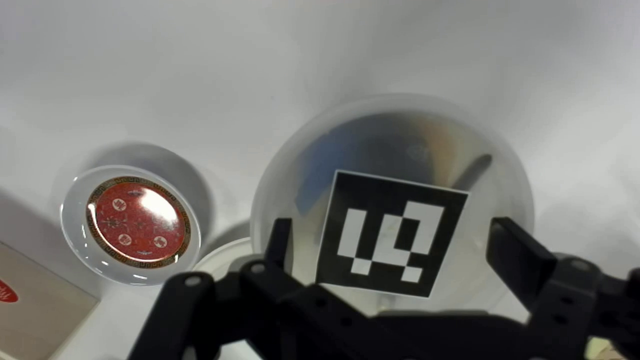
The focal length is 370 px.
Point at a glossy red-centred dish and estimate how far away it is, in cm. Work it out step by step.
Position in the image: (136, 214)
Edges: (89, 198), (187, 247)
Apparent span = √((187 - 89)² + (247 - 198)²) = 110 px
Physical span ≈ 6.8 cm
Depth = focal length · physical span / apparent span = 370 · 6.8 / 110 = 22.9 cm
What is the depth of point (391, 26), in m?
0.198
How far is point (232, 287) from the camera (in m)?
0.114
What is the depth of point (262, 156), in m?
0.226
